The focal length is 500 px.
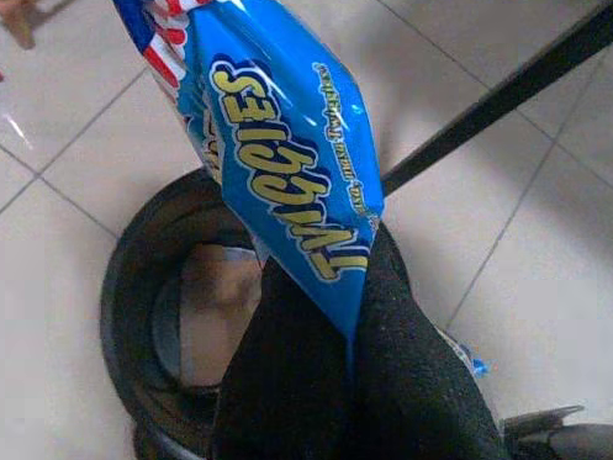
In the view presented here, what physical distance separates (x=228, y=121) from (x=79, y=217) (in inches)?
23.89

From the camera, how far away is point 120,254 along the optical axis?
15.85 inches

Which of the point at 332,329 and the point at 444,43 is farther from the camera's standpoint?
the point at 444,43

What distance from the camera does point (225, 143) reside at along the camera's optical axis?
0.237ft

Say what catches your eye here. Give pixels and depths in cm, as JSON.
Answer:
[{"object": "blue snack bag", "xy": [258, 133], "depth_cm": 7.0}]

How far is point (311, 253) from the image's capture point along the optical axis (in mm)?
68

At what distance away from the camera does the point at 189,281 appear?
0.637m

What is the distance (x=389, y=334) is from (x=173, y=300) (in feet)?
1.978

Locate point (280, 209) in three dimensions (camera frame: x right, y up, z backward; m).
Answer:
(-0.004, 0.003, -0.069)

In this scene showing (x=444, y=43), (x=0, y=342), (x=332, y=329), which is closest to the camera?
(x=332, y=329)

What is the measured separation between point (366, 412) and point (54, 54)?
715 millimetres

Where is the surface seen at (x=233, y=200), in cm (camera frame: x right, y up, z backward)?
(-1.1, 0.4, -7.2)

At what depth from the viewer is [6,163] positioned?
2.025ft

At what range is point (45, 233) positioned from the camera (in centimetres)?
59.7

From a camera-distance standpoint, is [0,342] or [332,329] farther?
[0,342]

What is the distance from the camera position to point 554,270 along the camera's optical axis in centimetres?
83.0

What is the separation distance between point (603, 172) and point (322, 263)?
947mm

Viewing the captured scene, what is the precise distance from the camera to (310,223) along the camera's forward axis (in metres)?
0.068
